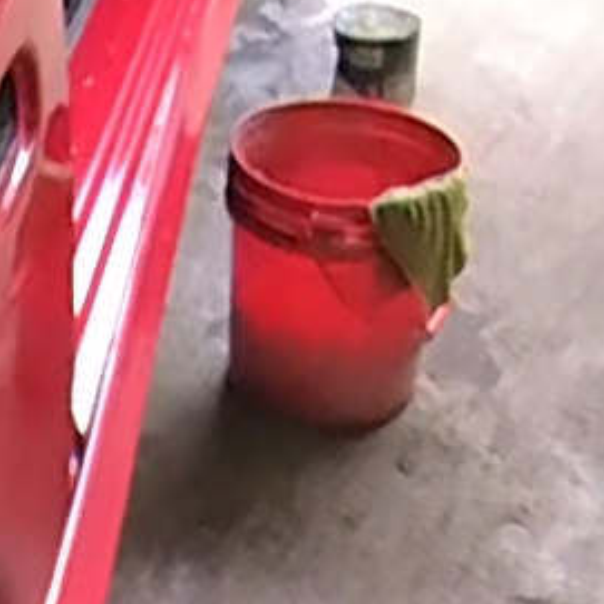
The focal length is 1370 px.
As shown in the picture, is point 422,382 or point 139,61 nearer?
point 139,61

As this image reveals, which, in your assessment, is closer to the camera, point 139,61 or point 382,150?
point 139,61

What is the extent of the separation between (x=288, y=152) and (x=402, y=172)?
0.154m

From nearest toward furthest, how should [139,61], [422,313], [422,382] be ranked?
[139,61] < [422,313] < [422,382]

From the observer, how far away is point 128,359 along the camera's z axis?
1.127 metres

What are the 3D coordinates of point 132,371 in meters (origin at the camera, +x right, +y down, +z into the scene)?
(-0.141, 0.058, 1.143)

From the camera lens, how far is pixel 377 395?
183.4 centimetres

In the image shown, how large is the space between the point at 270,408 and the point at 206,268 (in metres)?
0.463

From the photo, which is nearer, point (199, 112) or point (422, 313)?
point (199, 112)

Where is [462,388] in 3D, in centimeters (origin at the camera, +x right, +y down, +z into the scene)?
(23.3, 12.6, 199.3)

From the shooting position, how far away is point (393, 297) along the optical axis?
1760 mm

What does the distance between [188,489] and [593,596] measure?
1.715 feet

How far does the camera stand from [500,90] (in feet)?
9.410

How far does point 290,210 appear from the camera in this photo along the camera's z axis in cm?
169.7

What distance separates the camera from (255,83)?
9.420 feet

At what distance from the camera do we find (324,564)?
167.1 cm

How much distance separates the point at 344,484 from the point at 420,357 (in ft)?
0.711

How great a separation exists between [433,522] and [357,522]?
0.320 feet

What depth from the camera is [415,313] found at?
1777mm

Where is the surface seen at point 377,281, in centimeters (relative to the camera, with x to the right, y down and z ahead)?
(9.5, -2.4, 173.8)

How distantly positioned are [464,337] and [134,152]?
101.7 centimetres

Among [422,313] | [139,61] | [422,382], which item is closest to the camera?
[139,61]

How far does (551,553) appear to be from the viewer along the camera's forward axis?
170.5cm
